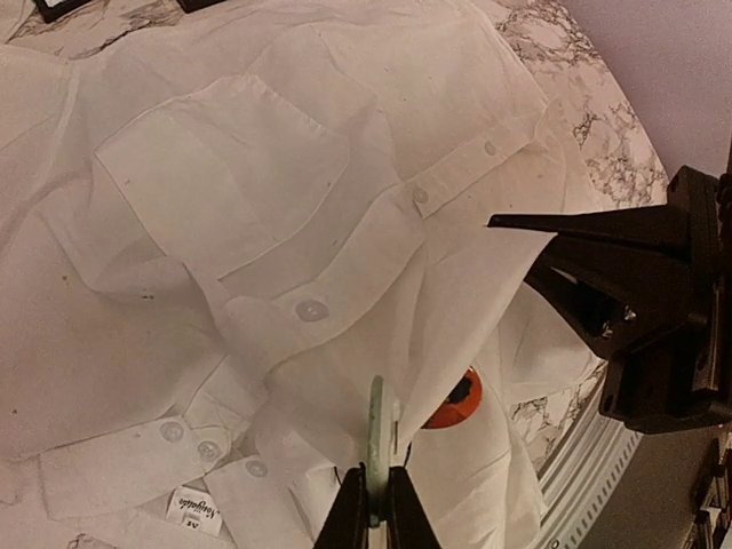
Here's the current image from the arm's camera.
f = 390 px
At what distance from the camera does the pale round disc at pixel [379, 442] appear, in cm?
9.1cm
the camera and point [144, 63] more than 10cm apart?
Yes
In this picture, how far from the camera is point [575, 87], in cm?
40.9cm
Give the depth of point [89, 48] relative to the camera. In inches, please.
7.3in
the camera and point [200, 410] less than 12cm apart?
No
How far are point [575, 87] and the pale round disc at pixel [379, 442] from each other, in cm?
50.4cm
